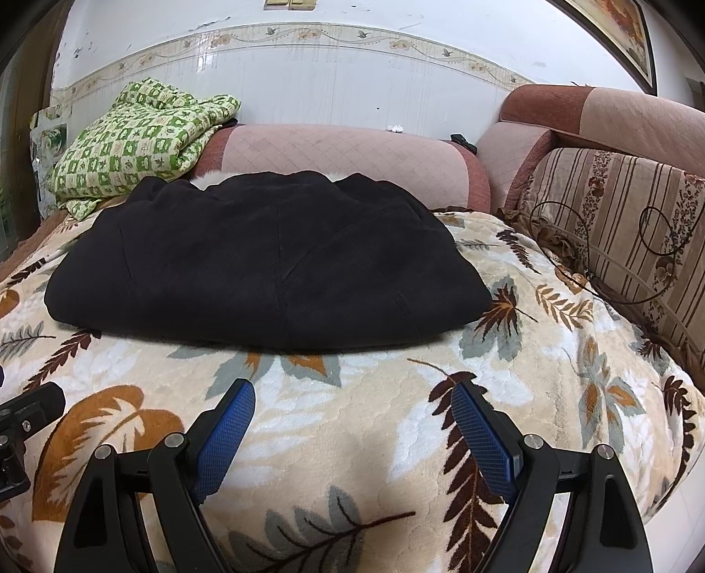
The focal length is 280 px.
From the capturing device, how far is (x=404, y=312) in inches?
8.94

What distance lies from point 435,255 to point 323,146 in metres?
0.500

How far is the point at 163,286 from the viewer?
187 mm

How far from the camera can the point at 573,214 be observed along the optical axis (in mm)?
515

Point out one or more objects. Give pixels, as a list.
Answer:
- striped cushion [633, 232]

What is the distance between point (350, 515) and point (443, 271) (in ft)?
0.678

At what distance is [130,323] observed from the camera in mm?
195

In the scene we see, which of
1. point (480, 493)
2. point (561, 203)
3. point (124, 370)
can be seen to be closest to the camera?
point (480, 493)

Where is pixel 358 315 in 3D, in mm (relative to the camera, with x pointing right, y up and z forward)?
(5, -23, 221)

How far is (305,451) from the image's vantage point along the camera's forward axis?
0.152 metres

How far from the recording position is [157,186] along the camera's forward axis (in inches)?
12.32

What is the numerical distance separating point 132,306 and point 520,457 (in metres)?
0.270

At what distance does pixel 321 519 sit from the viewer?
11.3 centimetres

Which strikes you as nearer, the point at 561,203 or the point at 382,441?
the point at 382,441

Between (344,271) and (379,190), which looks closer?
(344,271)

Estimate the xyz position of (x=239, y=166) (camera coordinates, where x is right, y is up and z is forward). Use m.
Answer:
(-0.265, 0.286, 0.587)

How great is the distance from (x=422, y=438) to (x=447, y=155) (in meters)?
0.730

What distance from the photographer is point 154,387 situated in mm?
172
